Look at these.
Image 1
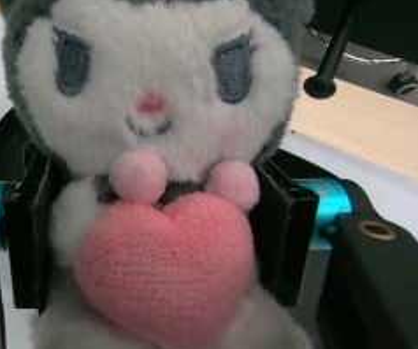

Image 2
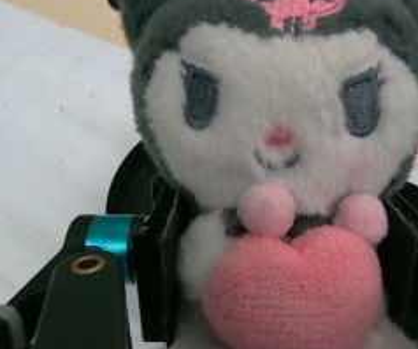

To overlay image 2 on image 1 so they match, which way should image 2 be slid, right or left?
left
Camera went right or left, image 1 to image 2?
left
